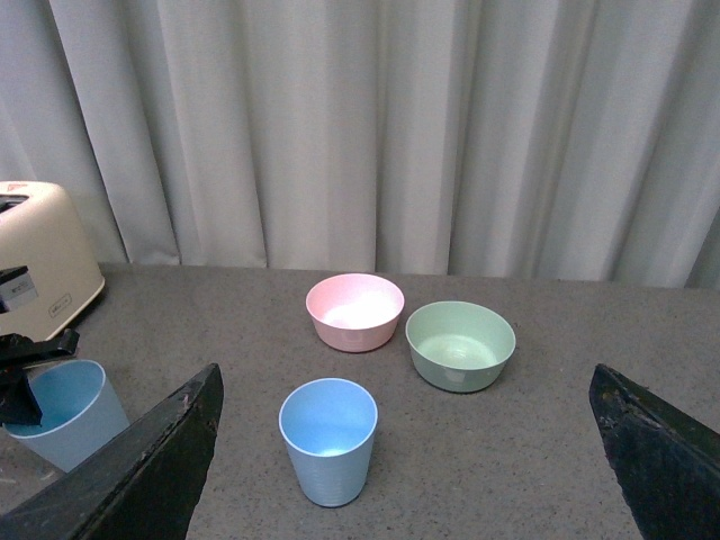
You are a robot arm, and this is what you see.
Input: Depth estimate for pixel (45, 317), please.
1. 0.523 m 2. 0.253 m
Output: 1.
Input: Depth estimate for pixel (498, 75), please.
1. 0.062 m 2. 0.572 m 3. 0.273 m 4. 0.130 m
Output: 2.
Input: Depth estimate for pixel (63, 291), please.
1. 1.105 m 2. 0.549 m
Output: 2.
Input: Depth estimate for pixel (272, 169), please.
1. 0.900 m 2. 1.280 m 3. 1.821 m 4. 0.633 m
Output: 4.
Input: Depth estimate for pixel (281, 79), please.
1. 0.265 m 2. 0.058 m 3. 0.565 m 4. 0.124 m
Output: 3.
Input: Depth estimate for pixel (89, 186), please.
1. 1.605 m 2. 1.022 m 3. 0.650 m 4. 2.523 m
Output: 3.
